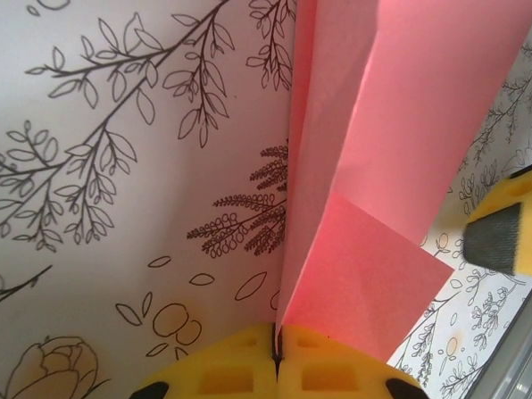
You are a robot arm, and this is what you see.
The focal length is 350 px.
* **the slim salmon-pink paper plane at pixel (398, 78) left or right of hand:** right
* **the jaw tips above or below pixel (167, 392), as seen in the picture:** above
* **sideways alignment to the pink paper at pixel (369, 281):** right: 24 mm
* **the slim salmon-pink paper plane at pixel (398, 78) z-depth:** 94 mm
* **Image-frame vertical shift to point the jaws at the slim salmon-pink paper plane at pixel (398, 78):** up
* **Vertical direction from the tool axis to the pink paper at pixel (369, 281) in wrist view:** up
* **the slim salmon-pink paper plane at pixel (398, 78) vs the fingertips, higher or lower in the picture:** higher
